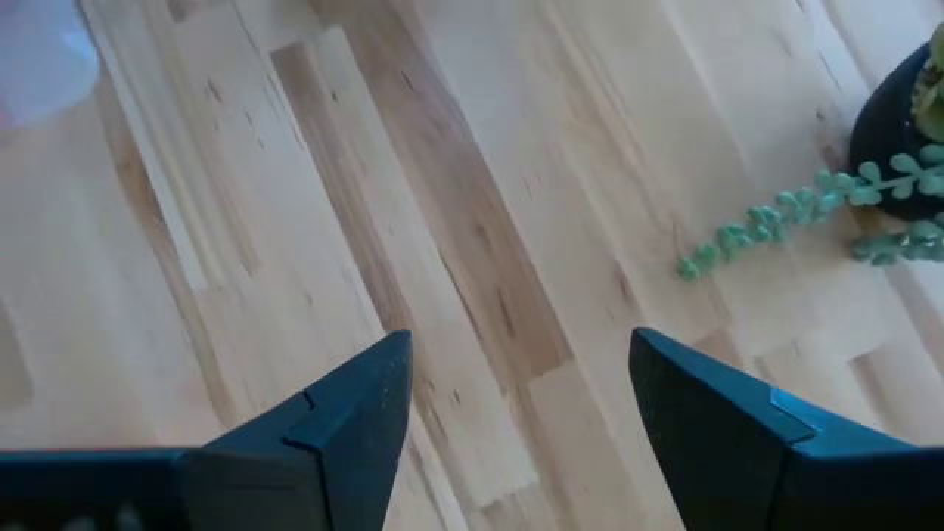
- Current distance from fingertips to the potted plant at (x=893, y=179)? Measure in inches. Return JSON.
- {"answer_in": 9.2}
